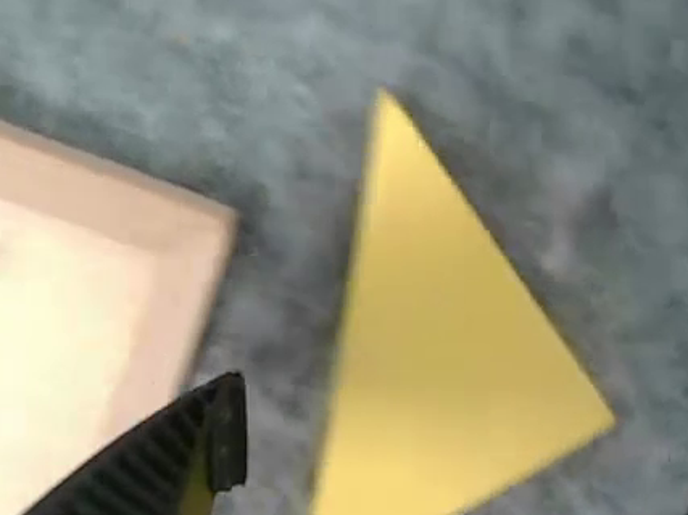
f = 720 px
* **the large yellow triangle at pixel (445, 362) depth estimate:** 12 centimetres.
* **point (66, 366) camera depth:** 13 centimetres.
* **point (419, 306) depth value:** 12 centimetres.
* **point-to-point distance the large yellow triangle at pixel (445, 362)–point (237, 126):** 5 centimetres.
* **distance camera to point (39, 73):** 12 centimetres.
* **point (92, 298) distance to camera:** 13 centimetres.
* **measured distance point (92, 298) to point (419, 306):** 6 centimetres.
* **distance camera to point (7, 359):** 13 centimetres.
